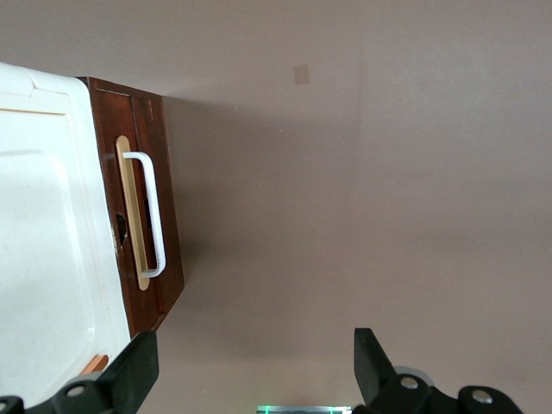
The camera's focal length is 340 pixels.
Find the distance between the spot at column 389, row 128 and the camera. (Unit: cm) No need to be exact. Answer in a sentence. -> Measured from the camera, the spot at column 389, row 128 is 55 centimeters away.
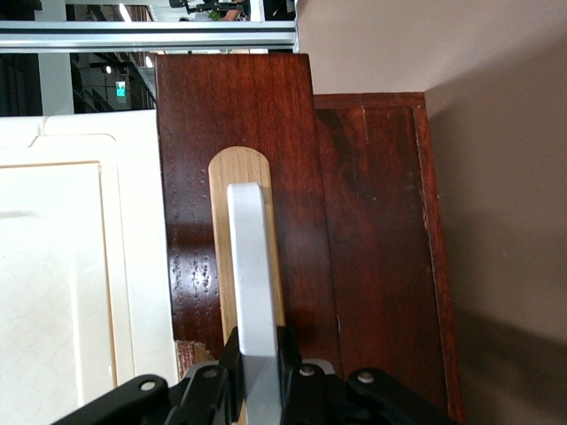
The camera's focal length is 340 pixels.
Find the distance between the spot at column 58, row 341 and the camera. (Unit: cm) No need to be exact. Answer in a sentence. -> Measured from the camera, the spot at column 58, row 341 is 23 centimeters away.
